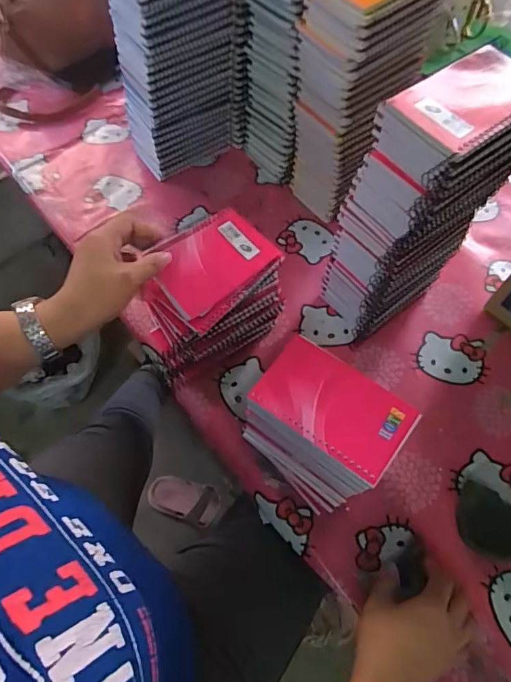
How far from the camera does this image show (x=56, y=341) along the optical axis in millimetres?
424

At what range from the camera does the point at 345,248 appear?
584 millimetres

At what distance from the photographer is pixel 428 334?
63.3cm

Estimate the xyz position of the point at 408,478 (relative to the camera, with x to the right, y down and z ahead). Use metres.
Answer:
(0.174, 0.161, 0.537)

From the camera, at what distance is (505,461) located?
0.548 m

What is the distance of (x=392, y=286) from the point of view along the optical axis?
1.782 ft

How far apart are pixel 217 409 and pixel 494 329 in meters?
0.379

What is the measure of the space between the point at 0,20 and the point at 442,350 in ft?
2.831

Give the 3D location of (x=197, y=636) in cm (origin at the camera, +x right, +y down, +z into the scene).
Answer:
(-5.8, 29.8, 45.1)

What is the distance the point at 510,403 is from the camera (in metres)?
0.585

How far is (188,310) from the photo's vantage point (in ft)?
1.576

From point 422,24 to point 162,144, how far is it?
14.40 inches

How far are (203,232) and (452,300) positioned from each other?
1.177ft

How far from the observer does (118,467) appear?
29.27 inches

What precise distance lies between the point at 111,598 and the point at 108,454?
1.700 ft

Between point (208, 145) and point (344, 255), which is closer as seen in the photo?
point (344, 255)

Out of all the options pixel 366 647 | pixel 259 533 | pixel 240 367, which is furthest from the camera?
pixel 240 367

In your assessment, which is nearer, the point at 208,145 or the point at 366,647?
the point at 366,647

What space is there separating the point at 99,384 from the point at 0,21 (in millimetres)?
819

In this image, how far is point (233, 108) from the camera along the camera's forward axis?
0.742 metres

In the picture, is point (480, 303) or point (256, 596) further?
point (480, 303)

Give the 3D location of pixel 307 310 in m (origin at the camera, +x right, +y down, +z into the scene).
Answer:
(0.069, -0.037, 0.646)

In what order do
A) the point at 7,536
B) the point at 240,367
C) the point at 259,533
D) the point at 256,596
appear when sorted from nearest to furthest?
the point at 7,536, the point at 256,596, the point at 259,533, the point at 240,367
